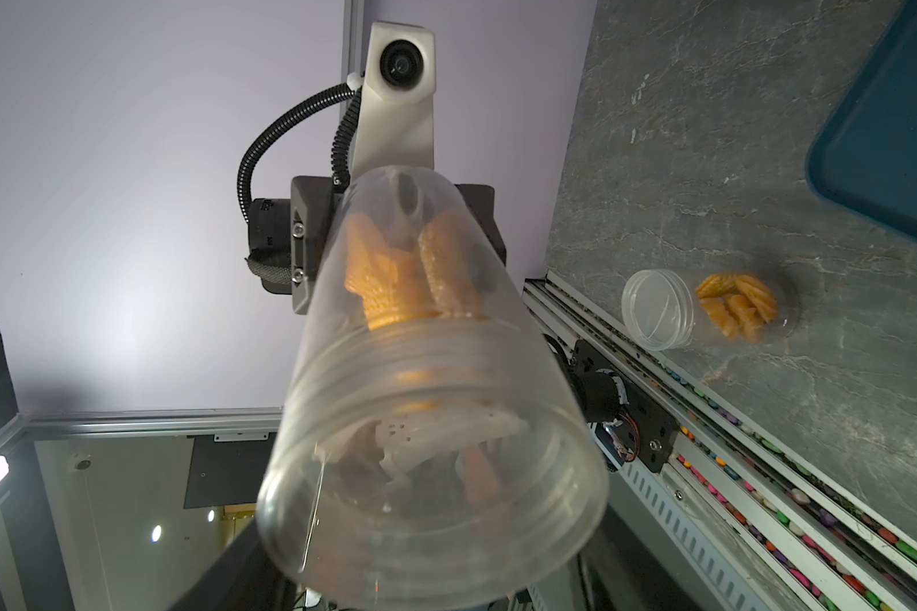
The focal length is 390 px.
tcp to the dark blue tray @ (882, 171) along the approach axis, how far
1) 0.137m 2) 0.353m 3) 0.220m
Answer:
3)
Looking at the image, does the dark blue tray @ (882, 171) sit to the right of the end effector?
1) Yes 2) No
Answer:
1)
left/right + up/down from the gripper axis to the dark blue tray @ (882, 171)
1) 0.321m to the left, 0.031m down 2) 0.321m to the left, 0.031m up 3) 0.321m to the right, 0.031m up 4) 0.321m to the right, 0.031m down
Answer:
3)
